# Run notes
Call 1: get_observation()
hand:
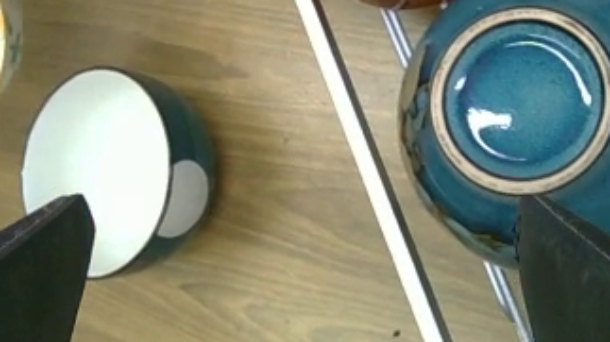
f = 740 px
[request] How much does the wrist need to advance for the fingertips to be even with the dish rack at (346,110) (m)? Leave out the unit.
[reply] 0.107
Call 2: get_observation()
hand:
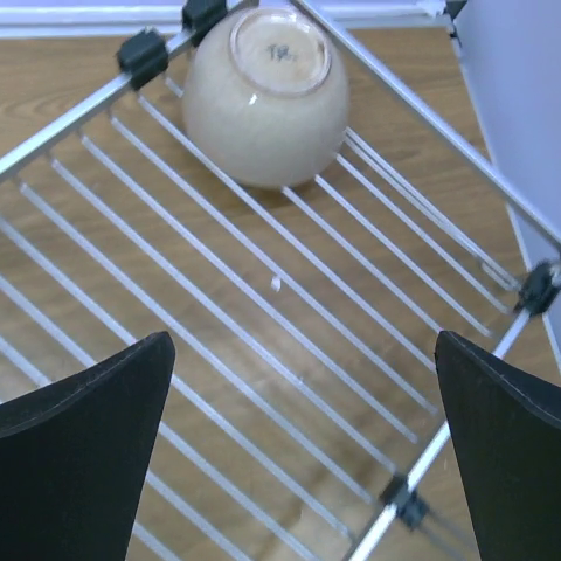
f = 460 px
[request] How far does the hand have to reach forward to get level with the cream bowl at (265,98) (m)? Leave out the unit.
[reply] 0.170
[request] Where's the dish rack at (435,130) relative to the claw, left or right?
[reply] right
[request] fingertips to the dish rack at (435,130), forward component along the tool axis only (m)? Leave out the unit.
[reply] 0.191
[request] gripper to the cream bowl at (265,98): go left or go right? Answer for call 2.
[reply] left
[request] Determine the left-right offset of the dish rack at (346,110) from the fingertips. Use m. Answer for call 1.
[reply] 0.013 right
